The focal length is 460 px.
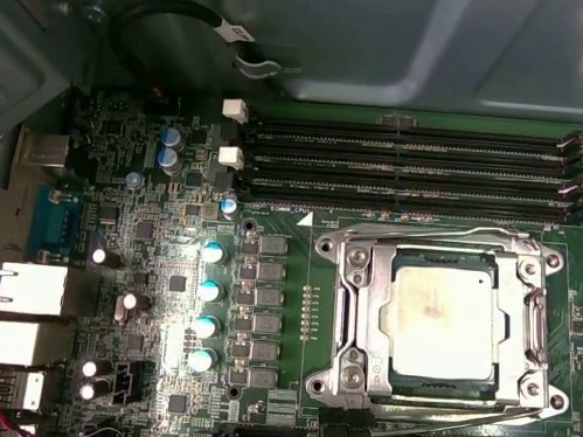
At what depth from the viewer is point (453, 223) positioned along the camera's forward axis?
18.9 centimetres

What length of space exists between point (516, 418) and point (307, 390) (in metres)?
0.082

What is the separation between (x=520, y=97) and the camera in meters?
0.189

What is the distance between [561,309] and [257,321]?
0.405 ft

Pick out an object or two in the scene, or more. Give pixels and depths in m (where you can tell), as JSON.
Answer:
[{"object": "thin wire lever", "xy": [439, 235]}, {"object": "cpu", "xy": [442, 323], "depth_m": 0.174}, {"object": "board", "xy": [172, 250], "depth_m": 0.190}]

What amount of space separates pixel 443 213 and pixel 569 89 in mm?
69

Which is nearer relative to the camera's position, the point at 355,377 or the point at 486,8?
the point at 486,8

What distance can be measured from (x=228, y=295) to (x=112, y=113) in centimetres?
9.4

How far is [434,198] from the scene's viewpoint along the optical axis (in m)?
0.191

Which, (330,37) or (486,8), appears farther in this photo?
(330,37)

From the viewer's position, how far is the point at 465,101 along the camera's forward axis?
193mm

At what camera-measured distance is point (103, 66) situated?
0.184m

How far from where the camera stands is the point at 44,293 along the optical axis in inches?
6.25

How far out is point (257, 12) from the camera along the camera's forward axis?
6.14 inches

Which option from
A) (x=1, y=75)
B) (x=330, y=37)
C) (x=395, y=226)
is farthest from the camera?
(x=395, y=226)

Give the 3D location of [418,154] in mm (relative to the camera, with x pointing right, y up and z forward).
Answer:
(54, 27, 195)

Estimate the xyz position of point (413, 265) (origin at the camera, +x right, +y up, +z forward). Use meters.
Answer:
(0.048, -0.019, 0.180)

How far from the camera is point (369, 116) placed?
0.201 meters
